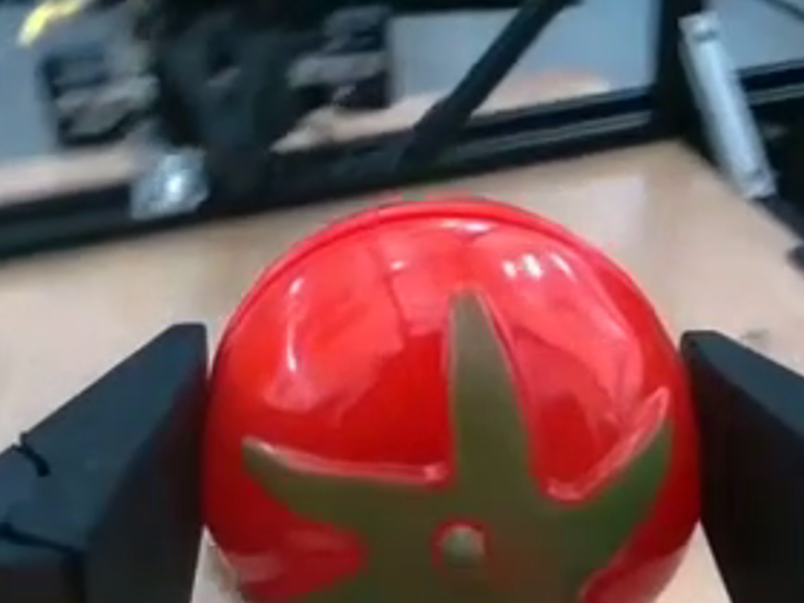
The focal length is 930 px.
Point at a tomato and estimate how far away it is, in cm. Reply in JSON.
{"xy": [452, 466], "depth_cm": 8.4}
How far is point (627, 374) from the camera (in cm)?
9.0
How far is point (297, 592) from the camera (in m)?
0.088
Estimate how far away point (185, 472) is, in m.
0.087
